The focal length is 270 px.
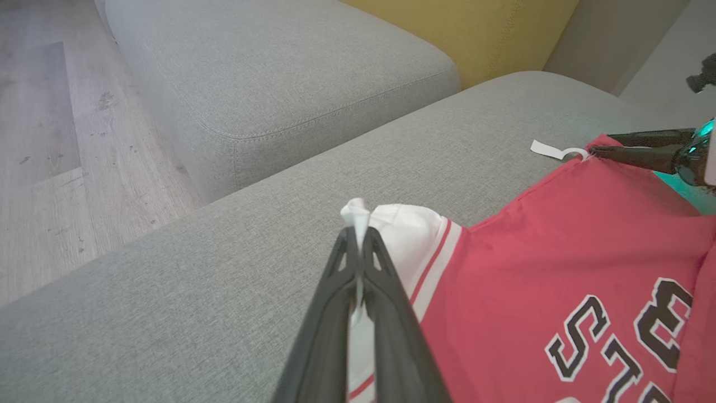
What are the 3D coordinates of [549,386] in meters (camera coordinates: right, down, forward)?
(0.112, 0.101, 0.154)

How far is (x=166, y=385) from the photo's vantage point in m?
0.152

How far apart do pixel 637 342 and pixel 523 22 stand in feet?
2.060

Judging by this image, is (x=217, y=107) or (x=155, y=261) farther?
(x=217, y=107)

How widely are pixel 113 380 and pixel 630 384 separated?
1.026 feet

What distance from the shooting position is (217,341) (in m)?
0.168

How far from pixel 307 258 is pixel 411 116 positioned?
0.272 meters

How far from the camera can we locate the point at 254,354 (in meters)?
0.164

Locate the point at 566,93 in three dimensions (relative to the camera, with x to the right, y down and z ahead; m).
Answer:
(0.348, -0.202, 0.443)

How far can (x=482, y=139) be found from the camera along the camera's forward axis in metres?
0.325

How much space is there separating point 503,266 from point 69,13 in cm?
273.7

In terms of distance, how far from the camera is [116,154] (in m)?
0.815

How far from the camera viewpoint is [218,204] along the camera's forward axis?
0.264 meters

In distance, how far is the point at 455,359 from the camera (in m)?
0.161

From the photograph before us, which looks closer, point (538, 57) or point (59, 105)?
point (538, 57)

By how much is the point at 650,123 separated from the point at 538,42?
1.126 feet

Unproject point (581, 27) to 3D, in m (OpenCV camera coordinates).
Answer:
(0.563, -0.470, 0.656)

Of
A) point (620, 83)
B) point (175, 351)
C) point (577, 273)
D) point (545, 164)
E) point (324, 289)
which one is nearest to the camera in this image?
point (324, 289)

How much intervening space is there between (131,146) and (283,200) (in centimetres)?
89.2

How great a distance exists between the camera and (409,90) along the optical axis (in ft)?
1.665

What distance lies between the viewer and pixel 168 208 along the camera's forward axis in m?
0.701

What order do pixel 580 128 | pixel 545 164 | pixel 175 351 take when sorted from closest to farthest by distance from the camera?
pixel 175 351
pixel 545 164
pixel 580 128

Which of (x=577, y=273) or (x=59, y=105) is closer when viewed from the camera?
(x=577, y=273)
